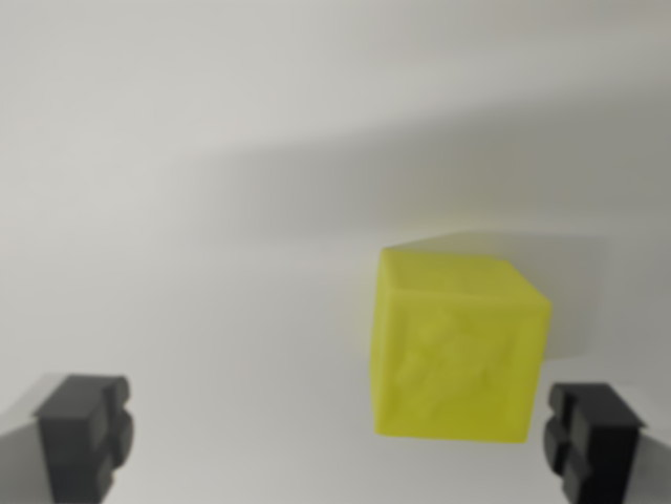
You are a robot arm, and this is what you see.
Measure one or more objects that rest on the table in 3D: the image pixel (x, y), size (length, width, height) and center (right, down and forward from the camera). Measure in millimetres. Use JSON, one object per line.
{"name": "yellow cube", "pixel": [458, 341], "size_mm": [55, 53, 53], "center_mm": [42, 32, 202]}

